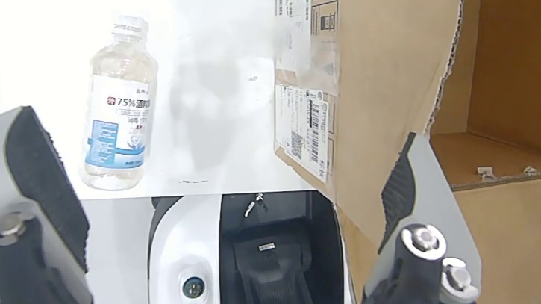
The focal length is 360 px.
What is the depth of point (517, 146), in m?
0.43
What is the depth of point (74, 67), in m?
0.39
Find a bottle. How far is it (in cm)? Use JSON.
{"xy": [122, 102], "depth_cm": 35.3}
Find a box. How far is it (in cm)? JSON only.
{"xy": [506, 59], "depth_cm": 44.3}
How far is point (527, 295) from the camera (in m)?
0.31
